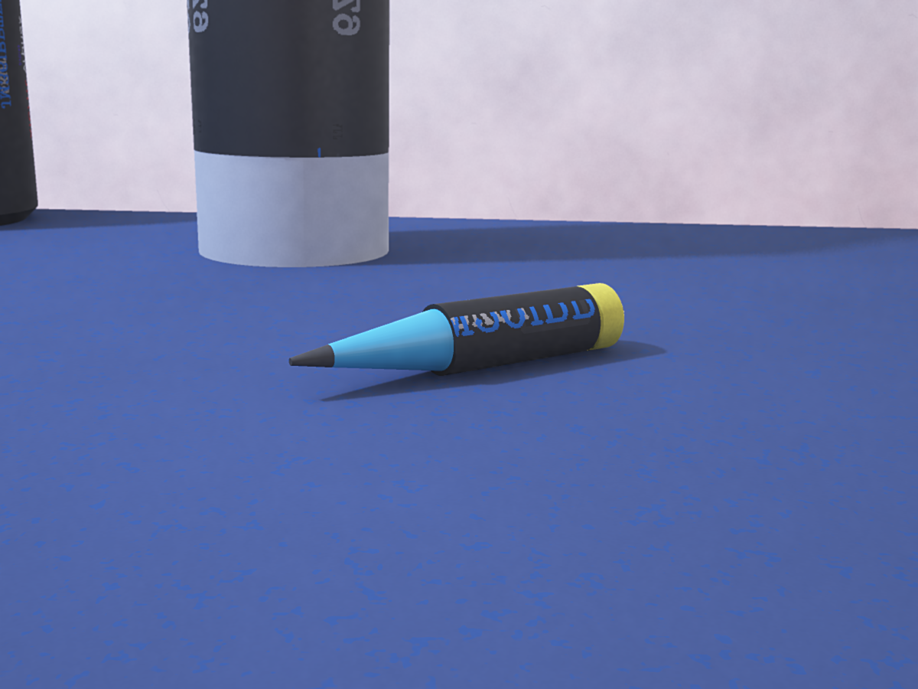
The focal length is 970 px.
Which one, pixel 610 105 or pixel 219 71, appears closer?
pixel 219 71

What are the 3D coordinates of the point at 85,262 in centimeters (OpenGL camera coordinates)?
(-13.8, 3.0, -35.7)

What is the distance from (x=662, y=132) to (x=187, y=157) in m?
0.329

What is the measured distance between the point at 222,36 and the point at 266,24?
0.69 inches

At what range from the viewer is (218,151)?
13.93 inches

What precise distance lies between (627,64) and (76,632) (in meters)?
0.601

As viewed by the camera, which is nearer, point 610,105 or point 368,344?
point 368,344

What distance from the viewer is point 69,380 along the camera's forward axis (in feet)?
0.724

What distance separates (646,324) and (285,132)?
0.489ft

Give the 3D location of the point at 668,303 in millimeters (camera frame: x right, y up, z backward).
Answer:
(68, 13, -313)

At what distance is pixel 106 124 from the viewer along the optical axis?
26.19 inches

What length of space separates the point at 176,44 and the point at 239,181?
34.9 centimetres

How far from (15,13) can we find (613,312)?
329 mm

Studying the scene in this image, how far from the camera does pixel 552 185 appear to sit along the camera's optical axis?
2.217 ft

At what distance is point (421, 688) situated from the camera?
11.2 cm

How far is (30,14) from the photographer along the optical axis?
0.647 meters

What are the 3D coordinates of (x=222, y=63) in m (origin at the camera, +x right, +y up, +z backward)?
(-0.084, 0.100, -0.344)

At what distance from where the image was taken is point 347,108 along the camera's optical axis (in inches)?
13.87

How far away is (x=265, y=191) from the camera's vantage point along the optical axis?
0.351 meters

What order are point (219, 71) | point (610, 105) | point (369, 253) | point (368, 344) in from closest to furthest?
point (368, 344), point (219, 71), point (369, 253), point (610, 105)

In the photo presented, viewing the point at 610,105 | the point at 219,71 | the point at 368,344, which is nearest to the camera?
the point at 368,344

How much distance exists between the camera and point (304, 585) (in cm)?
13.4

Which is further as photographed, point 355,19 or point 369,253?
point 369,253
